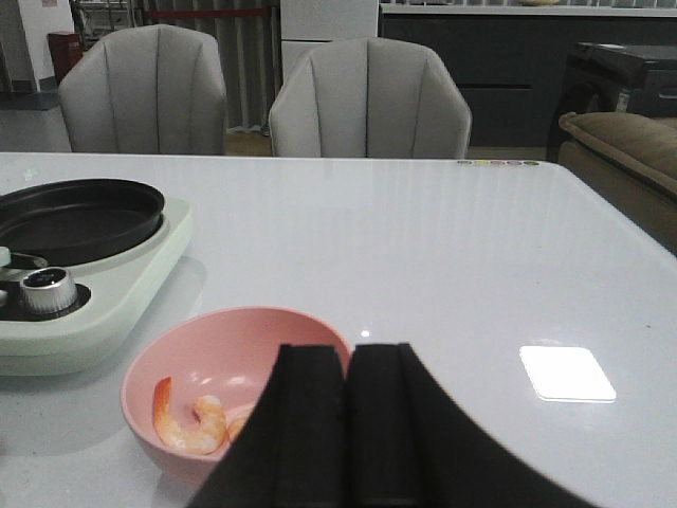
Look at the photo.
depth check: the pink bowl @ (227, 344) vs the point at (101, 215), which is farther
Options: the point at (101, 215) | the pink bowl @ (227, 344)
the point at (101, 215)
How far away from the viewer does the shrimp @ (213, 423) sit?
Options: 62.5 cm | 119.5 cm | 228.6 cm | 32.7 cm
32.7 cm
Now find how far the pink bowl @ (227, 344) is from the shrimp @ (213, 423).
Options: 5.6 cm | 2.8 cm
5.6 cm
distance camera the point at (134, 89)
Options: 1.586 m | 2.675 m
1.586 m
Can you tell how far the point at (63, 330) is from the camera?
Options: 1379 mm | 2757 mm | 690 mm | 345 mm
345 mm
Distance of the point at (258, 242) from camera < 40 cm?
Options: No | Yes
No
